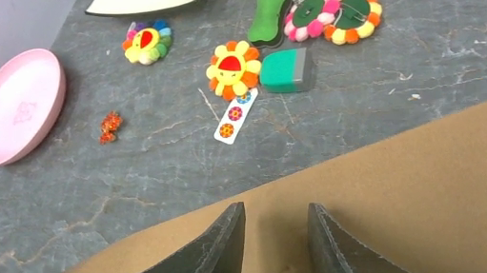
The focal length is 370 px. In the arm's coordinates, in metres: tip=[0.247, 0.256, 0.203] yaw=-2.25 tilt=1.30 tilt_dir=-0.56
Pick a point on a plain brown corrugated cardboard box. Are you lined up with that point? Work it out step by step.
Plain brown corrugated cardboard box: at (475, 193)
Where the gripper would land if lowered straight down: (285, 218)
Offset right in the picture ≈ 0.072 m
Offset up in the picture ≈ -0.001 m
Picture right, in the arm's axes = (cos(yaw), sin(yaw)) = (cos(-2.25), sin(-2.25)) = (-0.628, -0.778)
Picture up, in the arm's axes = (-sin(yaw), cos(yaw)) = (0.778, -0.628)
Move = offset right × picture right + offset up × picture up = 0.072 × (-0.628, -0.778) + (-0.001) × (0.778, -0.628) = (-0.046, -0.055) m
Goal = tip + move = (0.247, 0.256) + (-0.046, -0.055) = (0.201, 0.201) m
Length of the move = √((-0.046)² + (-0.055)²) = 0.072 m
Lined up (within 0.02 m)? 0.072 ≥ 0.02, so no
